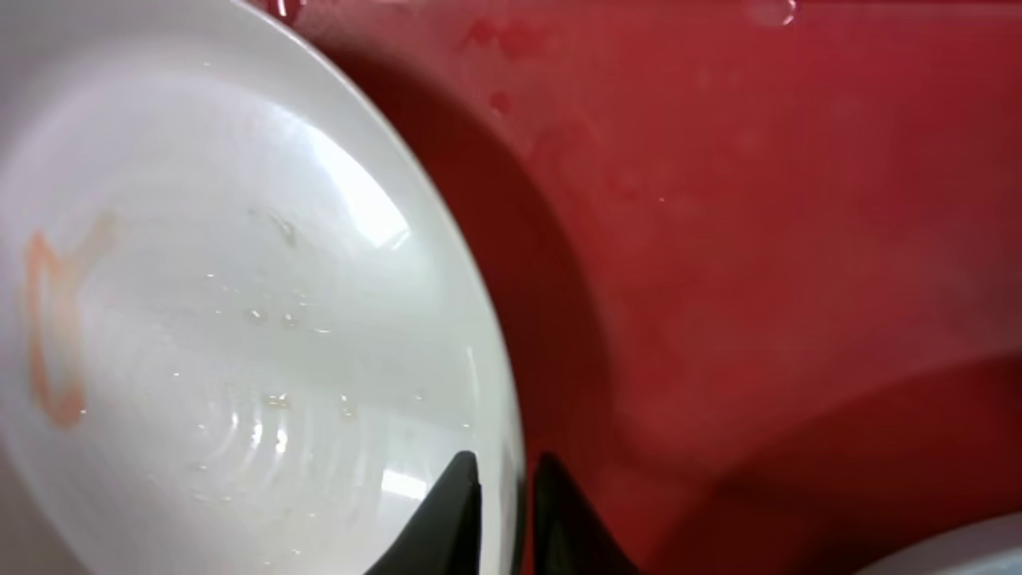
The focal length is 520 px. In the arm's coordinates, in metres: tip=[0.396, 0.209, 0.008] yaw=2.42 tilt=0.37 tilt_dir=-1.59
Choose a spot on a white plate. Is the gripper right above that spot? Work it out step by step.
White plate: pixel (246, 304)
Where the gripper would land: (517, 452)
Offset right in the picture ≈ -0.064 m
Offset up in the picture ≈ 0.026 m
Picture right, in the arm's axes = (cos(yaw), sin(yaw)) = (cos(2.42), sin(2.42)) = (-0.751, 0.661)
Picture up, in the arm's axes = (-sin(yaw), cos(yaw)) = (-0.661, -0.751)
Move = offset right × picture right + offset up × picture up = -0.064 × (-0.751, 0.661) + 0.026 × (-0.661, -0.751) = (0.031, -0.062) m
New position = tip + move = (0.396, 0.209) + (0.031, -0.062) = (0.427, 0.147) m
Length of the move = √(0.031² + (-0.062)²) = 0.069 m
Lined up (within 0.02 m)? 0.069 ≥ 0.02, so no
